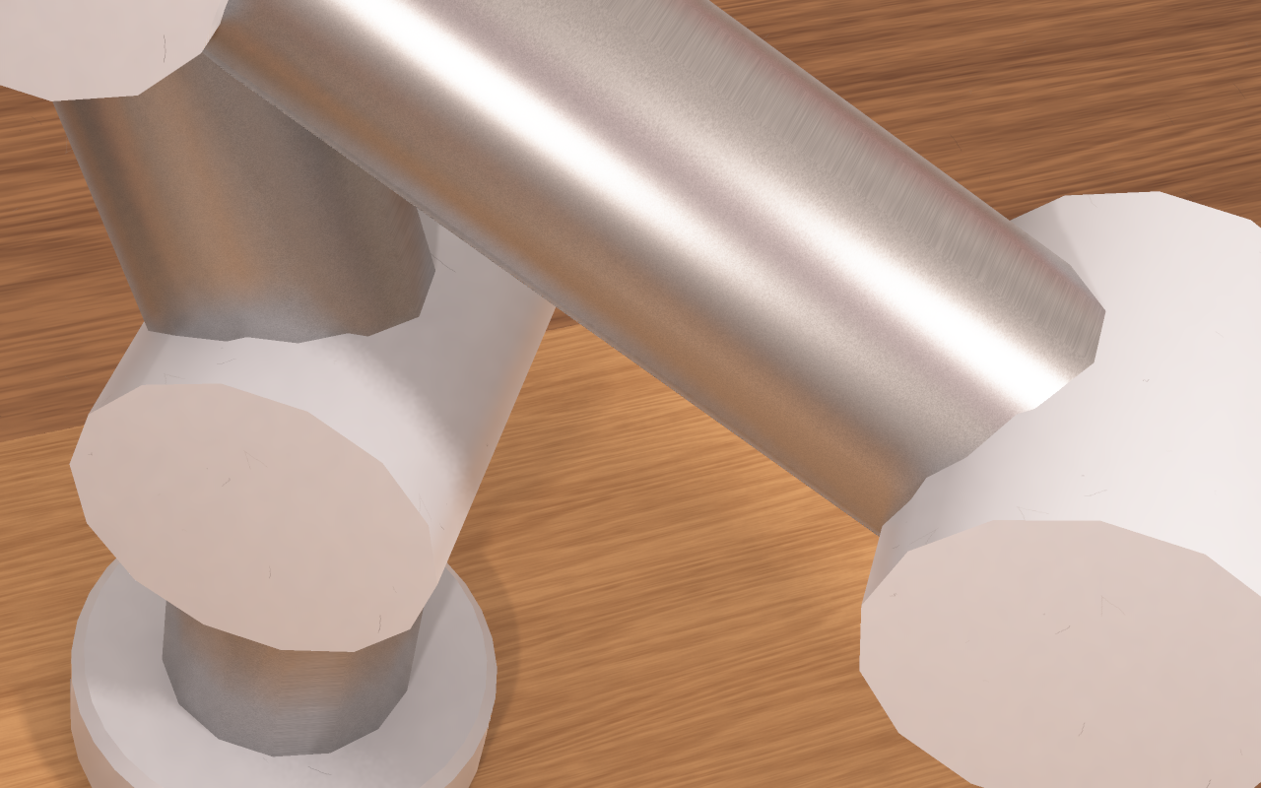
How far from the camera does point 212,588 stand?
0.703m

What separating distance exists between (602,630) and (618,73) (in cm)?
36.4

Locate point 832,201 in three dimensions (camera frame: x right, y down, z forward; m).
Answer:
(0.047, -0.045, 0.570)

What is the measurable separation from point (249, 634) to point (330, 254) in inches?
5.20

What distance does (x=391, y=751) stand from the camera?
0.797 meters

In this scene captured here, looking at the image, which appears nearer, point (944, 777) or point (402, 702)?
point (402, 702)

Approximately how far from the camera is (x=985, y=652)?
58.1cm

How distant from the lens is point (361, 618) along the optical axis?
69.4cm

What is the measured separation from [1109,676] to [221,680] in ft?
1.010

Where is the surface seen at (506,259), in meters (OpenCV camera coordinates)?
(-0.030, -0.032, 0.588)

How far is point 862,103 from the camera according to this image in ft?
7.612

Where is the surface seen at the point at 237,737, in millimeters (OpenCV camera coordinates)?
(-126, 110, 785)

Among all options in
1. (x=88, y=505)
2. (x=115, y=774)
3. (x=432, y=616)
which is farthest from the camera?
(x=432, y=616)

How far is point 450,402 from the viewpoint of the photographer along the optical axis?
26.66 inches

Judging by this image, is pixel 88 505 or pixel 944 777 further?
pixel 944 777

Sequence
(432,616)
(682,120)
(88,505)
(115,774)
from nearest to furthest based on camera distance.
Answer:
(682,120) < (88,505) < (115,774) < (432,616)

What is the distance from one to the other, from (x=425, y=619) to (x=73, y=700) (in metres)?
0.119

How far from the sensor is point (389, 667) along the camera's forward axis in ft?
2.548

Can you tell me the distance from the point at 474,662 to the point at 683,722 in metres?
0.087

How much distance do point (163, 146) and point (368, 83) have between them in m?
0.073

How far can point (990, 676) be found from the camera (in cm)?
58.6

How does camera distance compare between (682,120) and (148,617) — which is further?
(148,617)

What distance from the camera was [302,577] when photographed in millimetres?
688
